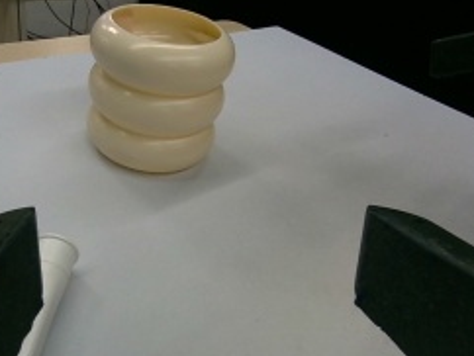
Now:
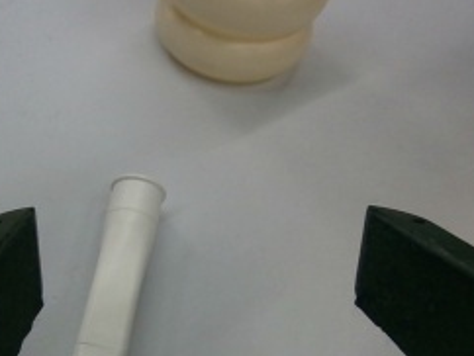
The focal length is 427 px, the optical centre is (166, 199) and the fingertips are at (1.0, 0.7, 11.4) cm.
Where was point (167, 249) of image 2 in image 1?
[78, 302]
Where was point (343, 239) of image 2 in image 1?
[239, 293]
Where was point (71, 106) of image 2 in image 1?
[8, 187]
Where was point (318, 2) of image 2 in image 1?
[214, 109]
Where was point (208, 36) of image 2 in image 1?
[130, 136]
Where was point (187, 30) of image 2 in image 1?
[112, 132]
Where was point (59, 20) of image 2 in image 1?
[7, 124]
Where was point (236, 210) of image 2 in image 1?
[144, 270]
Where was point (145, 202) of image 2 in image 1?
[60, 257]
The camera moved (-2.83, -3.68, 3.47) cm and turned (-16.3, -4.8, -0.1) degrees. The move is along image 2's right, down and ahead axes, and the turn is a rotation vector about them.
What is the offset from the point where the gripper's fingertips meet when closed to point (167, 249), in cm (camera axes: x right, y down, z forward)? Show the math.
Match in image 1: (78, 302)
Lens distortion: small
With the camera's turn undone = (78, 302) rotated by (16.3, 4.8, 0.1) degrees = (117, 178)
Parallax in y = 178 - 249 = -71 px
Pixels from centre = 178 - 199 = -21 px
Depth = (focal length · move down - pixels from centre · move ahead) / parallax = (427 · (-3.68) - (-21) · 3.47) / (-71) = (-1571.36 - (-72.87)) / (-71) = -1498.49 / (-71) = 21.1 cm
Right of the camera = (x - centre x) · depth / focal length = (167 - 166) · 21.1 / 427 = 0.0 cm
Down from the camera = (y - centre y) · depth / focal length = (249 - 199) · 21.1 / 427 = 2.5 cm
Offset = (right, down, depth) - fingertips = (0.0, 2.5, 21.1) - (1.0, 0.7, 11.4) = (-1.0, 1.8, 9.7) cm
If I closed now, would that point be between the fingertips? no
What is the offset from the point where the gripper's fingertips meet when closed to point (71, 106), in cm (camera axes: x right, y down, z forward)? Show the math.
Match in image 1: (8, 187)
Lens distortion: small
With the camera's turn undone = (8, 187) rotated by (16.3, 4.8, 0.1) degrees = (41, 63)
Parallax in y = 63 - 106 = -43 px
Pixels from centre = 63 - 199 = -136 px
Depth = (focal length · move down - pixels from centre · move ahead) / parallax = (427 · (-3.68) - (-136) · 3.47) / (-43) = (-1571.36 - (-471.92)) / (-43) = -1099.44 / (-43) = 25.6 cm
Right of the camera = (x - centre x) · depth / focal length = (71 - 166) · 25.6 / 427 = -5.7 cm
Down from the camera = (y - centre y) · depth / focal length = (106 - 199) · 25.6 / 427 = -5.6 cm
Offset = (right, down, depth) - fingertips = (-5.7, -5.6, 25.6) - (1.0, 0.7, 11.4) = (-6.7, -6.3, 14.2) cm
If I closed now, would that point be between the fingertips? no
